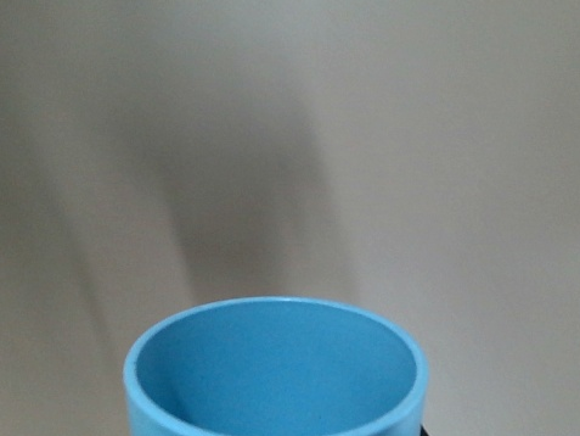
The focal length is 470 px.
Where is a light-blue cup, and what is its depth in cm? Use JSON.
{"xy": [275, 408], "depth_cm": 15.6}
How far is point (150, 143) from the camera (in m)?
0.335
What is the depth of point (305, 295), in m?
0.338
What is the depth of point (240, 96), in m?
0.332
